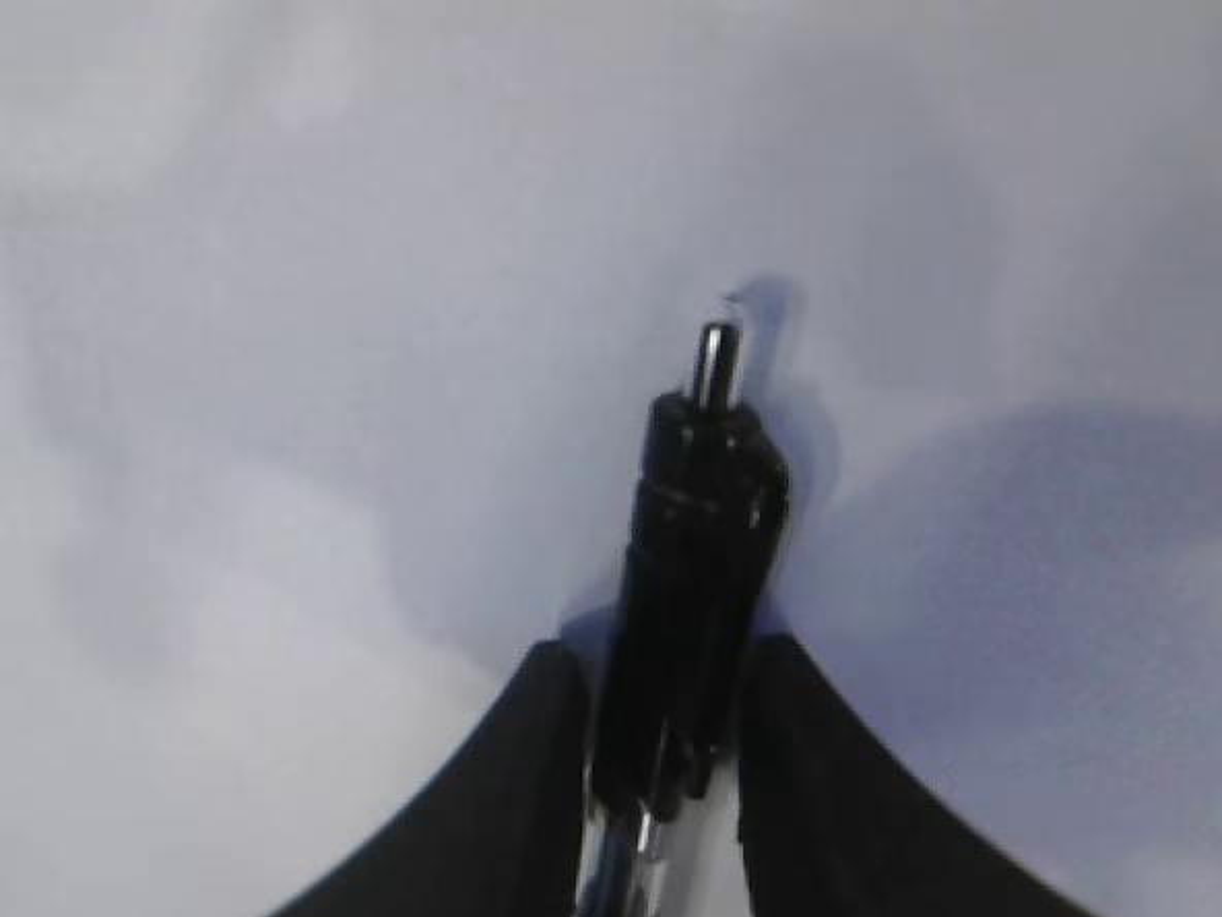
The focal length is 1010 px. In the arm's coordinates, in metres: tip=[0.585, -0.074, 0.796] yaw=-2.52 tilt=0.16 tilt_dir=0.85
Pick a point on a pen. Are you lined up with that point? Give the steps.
Pen: at (713, 486)
Where the gripper would land: (654, 668)
Offset right in the image ≈ 0.006 m
Offset up in the image ≈ 0.031 m
Image right, in the arm's axes = (cos(yaw), sin(yaw)) = (cos(-2.52), sin(-2.52)) = (-0.813, -0.582)
Image up, in the arm's axes = (-sin(yaw), cos(yaw)) = (0.582, -0.813)
Move = offset right × image right + offset up × image up = 0.006 × (-0.813, -0.582) + 0.031 × (0.582, -0.813) = (0.013, -0.029) m
Target = tip + move = (0.585, -0.074) + (0.013, -0.029) = (0.598, -0.103) m
Length of the move = √(0.013² + (-0.029)²) = 0.032 m
Lined up (within 0.02 m)? 0.032 ≥ 0.02, so no
